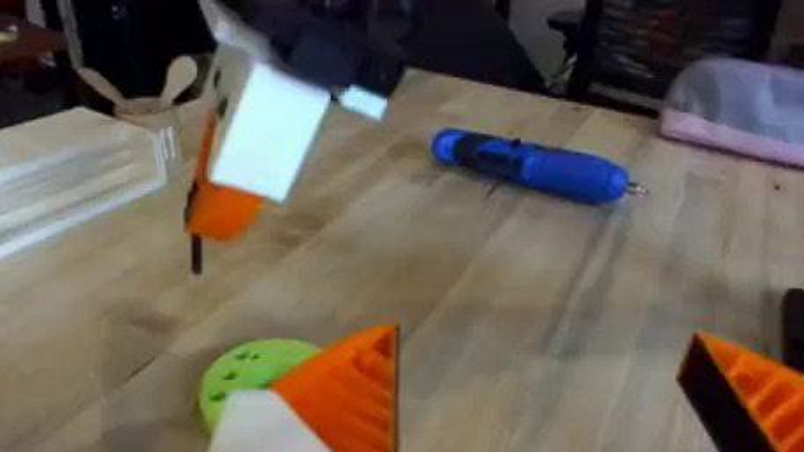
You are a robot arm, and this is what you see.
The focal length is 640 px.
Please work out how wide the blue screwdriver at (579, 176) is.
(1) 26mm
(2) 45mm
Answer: 2
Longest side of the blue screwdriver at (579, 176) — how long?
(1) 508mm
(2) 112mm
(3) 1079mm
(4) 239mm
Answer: 4
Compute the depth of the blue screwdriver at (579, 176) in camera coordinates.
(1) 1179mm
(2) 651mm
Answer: 2
